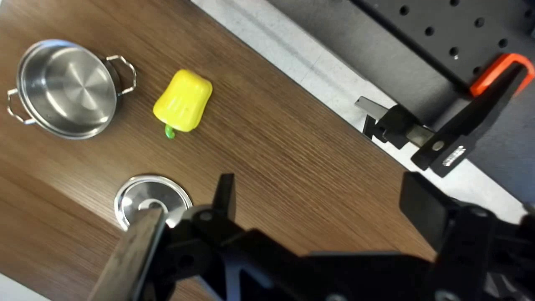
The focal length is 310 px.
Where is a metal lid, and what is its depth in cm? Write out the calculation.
Location: (149, 191)
Opposite edges: (114, 203), (190, 199)
Span in pixels = √((190 − 114)² + (203 − 199)²) = 76 px
Actual span ≈ 10.0 cm
Depth = focal length × actual span ÷ span in pixels = 310 × 10.0 ÷ 76 = 40.8 cm
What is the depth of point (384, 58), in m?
0.28
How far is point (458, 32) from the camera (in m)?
0.26
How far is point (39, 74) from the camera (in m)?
0.34
